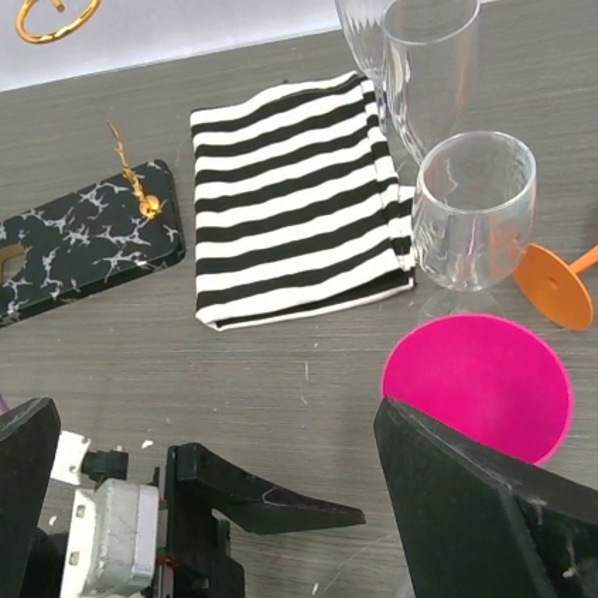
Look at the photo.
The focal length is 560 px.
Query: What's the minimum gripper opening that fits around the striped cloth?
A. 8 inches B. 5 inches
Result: A
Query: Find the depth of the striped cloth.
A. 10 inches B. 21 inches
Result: B
